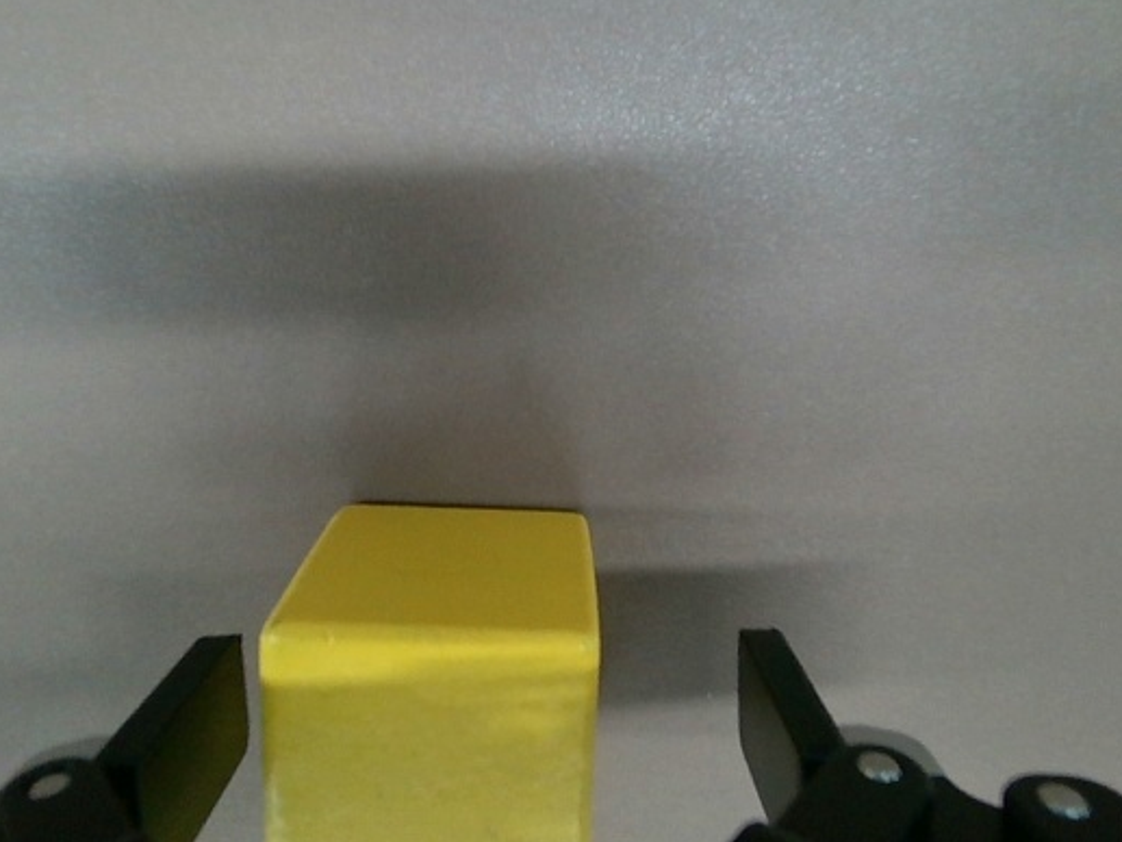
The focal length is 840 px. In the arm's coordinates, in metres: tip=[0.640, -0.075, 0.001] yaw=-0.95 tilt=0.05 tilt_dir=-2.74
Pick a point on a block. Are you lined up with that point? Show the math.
Block: pixel (430, 686)
Going straight down, the gripper lands at: (492, 647)
Gap right in the picture ~ -0.006 m
Gap up in the picture ~ 0.017 m (as if seen from straight overhead; perspective puts the point's pixel below the landing spot)
Picture right, in the arm's axes = (cos(yaw), sin(yaw)) = (cos(-0.95), sin(-0.95)) = (0.582, -0.813)
Picture up, in the arm's axes = (-sin(yaw), cos(yaw)) = (0.813, 0.582)
Move = gap right * picture right + gap up * picture up = -0.006 * (0.582, -0.813) + 0.017 * (0.813, 0.582) = (0.010, 0.015) m
Goal = tip + move = (0.640, -0.075) + (0.010, 0.015) = (0.650, -0.060) m
Length of the move = sqrt(0.010**2 + 0.015**2) = 0.018 m
Lined up (within 0.02 m)? 0.018 < 0.02, so yes
